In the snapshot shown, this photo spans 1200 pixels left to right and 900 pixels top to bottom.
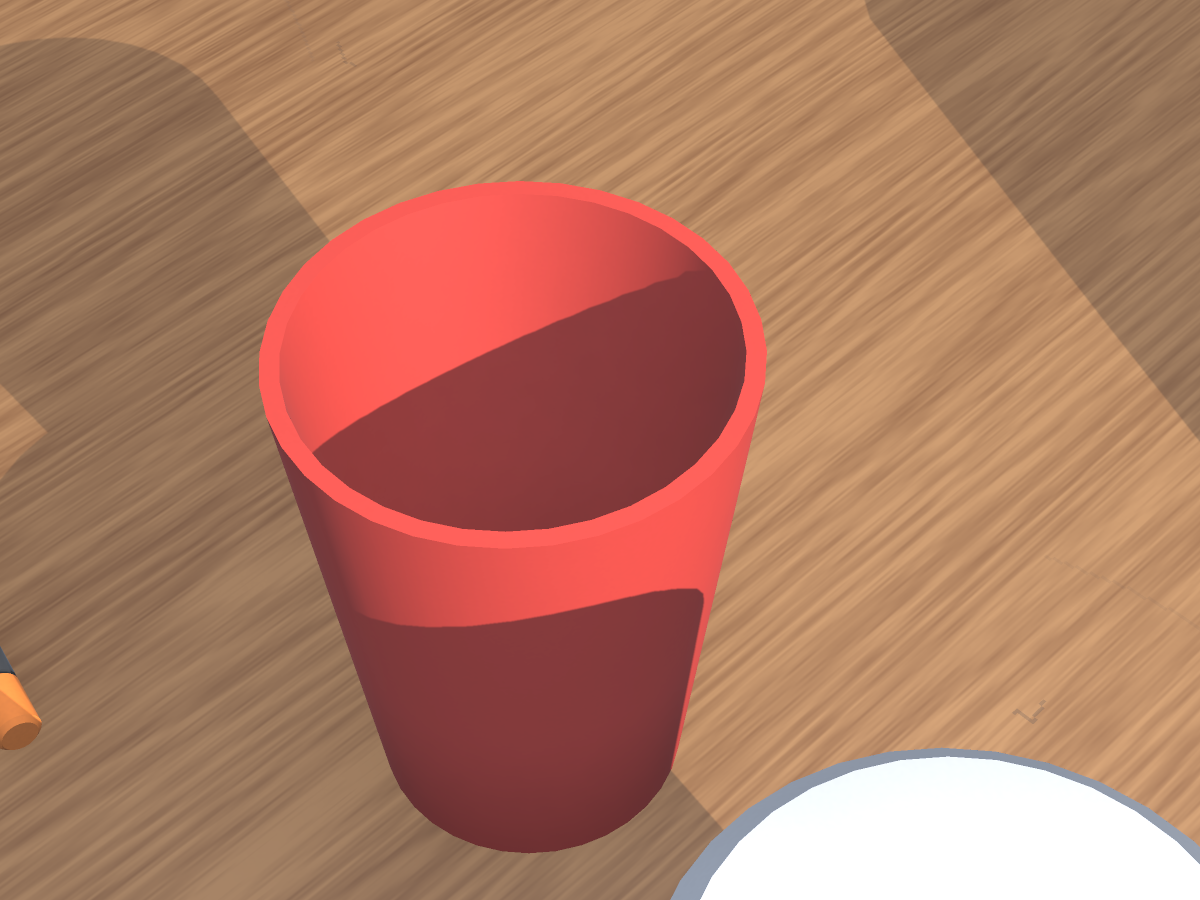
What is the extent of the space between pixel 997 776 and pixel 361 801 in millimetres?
157

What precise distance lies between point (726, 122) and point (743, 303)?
0.180 meters

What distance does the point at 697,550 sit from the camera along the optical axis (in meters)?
0.346

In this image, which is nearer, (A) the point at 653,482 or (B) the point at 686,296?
(B) the point at 686,296

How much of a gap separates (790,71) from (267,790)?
0.218 meters

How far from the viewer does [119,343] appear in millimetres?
482

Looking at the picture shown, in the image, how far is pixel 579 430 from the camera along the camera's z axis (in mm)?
401

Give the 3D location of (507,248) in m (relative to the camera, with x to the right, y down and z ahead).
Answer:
(-0.015, -0.032, 0.377)

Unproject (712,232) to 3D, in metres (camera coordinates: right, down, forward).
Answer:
(0.024, -0.046, 0.503)

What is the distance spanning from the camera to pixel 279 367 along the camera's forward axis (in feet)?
1.135

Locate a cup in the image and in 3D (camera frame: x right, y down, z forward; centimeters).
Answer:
[519,425], at (-1.4, -0.4, 40.2)

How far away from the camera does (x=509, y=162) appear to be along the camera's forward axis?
51.8 centimetres

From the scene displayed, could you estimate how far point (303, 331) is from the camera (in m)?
0.358

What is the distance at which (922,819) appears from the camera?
276 mm

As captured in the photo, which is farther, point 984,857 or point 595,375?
point 595,375

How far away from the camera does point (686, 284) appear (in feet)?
1.202

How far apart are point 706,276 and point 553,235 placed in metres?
0.029
